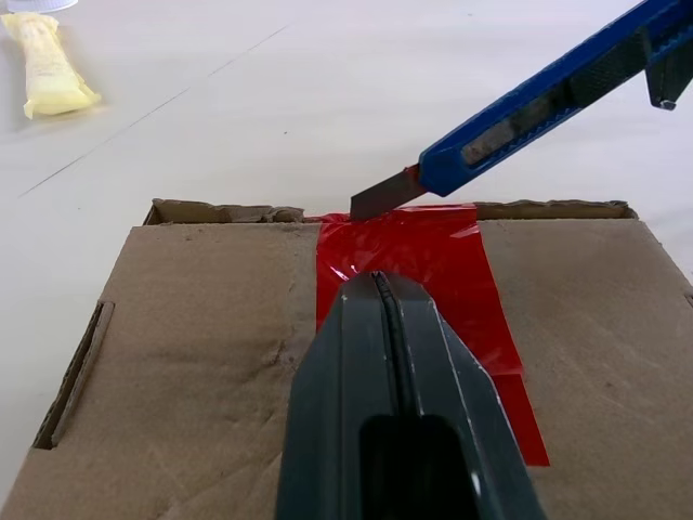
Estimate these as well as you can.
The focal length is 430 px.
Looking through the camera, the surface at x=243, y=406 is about 90 millimetres away.
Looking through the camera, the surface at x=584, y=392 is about 95 millimetres away.
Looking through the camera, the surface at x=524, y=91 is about 105 millimetres away.
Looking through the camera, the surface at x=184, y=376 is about 94 millimetres away.
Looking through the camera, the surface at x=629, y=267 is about 118 millimetres away.
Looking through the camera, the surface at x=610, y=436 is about 88 millimetres away.
